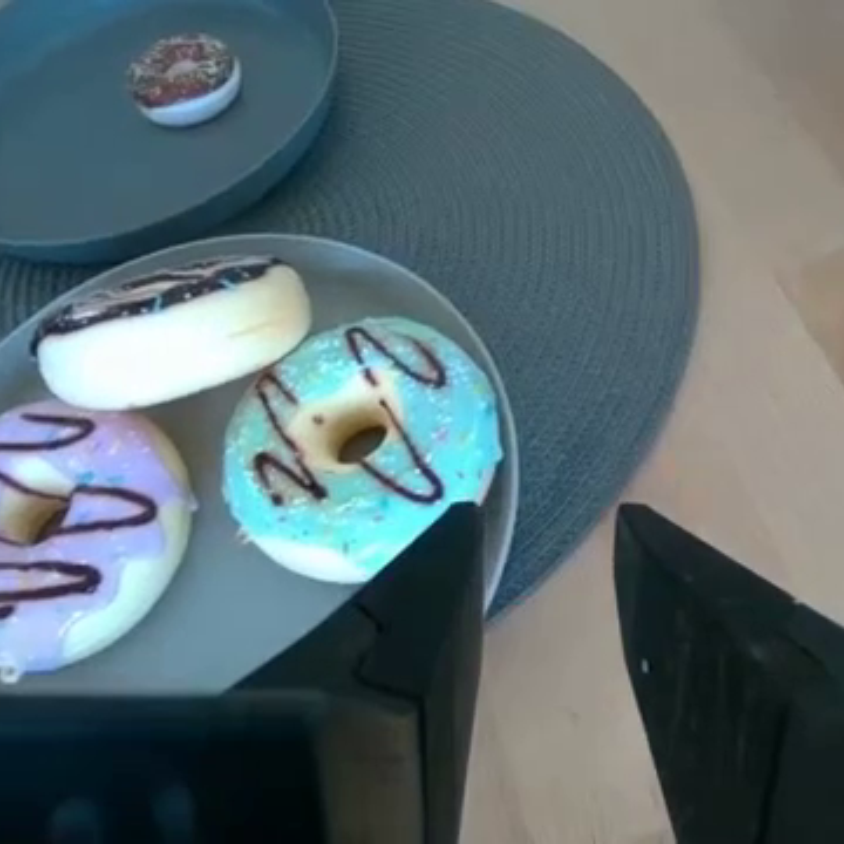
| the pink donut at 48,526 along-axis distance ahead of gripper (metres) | 0.104 |
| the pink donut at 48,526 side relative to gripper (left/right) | left |
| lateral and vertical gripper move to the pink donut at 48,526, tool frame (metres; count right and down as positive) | [-0.143, 0.052] |
